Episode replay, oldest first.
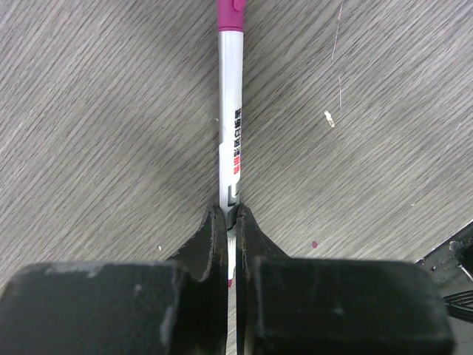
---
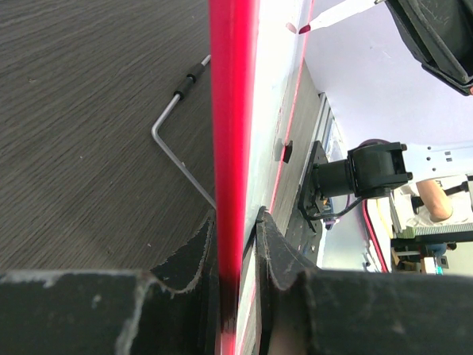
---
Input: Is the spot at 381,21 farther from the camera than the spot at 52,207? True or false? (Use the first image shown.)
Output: false
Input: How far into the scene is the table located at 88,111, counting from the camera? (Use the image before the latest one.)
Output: About 13.6 cm.
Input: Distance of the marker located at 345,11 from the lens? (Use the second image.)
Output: I'd say 17.2 cm.
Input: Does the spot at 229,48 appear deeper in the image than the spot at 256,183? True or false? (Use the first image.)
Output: false
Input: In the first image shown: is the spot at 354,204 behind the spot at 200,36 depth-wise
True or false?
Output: true
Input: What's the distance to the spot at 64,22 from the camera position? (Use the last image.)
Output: 20.1 cm.
